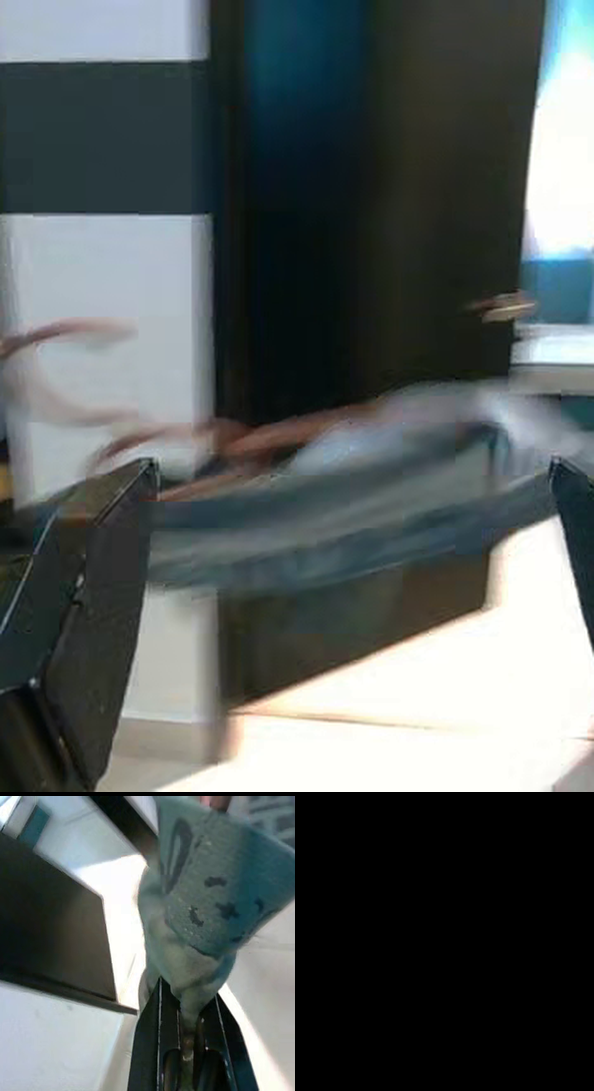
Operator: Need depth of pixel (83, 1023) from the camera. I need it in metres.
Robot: 0.872 m.
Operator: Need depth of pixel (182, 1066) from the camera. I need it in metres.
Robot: 0.071 m.
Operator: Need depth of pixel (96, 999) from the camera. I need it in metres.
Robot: 0.910 m.
